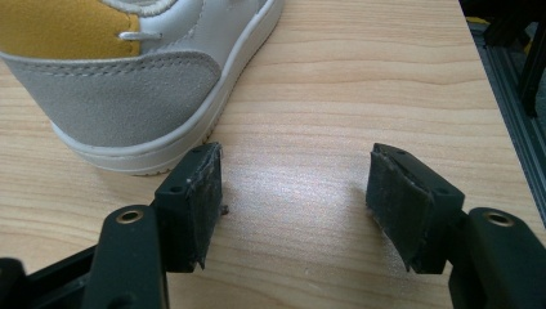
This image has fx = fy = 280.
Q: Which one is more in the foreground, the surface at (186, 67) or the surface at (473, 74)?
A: surface at (186, 67)
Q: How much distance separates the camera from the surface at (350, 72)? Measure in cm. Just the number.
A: 14.0
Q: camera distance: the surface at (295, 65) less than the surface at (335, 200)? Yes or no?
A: no
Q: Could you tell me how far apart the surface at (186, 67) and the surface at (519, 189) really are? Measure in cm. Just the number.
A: 13.2
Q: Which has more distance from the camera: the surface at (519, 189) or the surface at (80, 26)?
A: surface at (519, 189)
